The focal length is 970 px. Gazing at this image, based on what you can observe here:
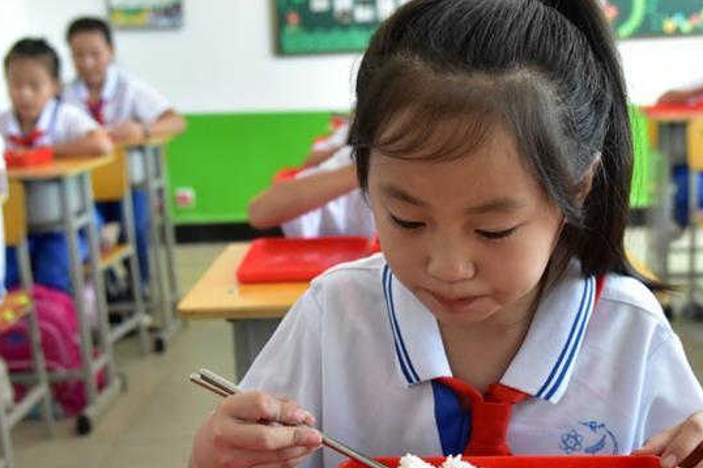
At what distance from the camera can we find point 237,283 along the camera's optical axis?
197 cm

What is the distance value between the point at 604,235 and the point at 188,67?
5402mm

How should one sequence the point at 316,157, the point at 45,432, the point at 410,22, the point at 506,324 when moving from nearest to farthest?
the point at 410,22 < the point at 506,324 < the point at 316,157 < the point at 45,432

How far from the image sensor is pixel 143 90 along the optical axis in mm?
4969

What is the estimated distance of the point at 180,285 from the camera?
5.24 m

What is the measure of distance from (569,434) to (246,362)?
1040 mm

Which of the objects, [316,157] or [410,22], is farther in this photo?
[316,157]

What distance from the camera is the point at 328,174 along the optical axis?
2194 millimetres

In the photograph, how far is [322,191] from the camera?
2.18 meters

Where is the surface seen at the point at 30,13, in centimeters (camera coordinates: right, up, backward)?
(-195, 133, -612)

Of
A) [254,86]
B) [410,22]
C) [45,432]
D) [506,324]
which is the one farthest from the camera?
[254,86]

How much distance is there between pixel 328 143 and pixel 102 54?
7.42 feet

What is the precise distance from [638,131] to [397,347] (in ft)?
1.14

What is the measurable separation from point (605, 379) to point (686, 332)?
3.26 m

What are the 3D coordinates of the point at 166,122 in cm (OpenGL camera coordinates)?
(-90, 54, -484)

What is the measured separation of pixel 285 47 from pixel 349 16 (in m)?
0.44

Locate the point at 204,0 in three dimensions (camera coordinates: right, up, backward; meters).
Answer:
(-0.89, 1.41, -6.03)

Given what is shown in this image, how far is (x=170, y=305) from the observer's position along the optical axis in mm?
4571

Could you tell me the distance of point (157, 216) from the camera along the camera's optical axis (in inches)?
183

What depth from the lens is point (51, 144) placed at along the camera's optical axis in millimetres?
3982

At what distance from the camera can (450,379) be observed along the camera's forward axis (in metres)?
0.99

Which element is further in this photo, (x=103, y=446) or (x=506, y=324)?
(x=103, y=446)
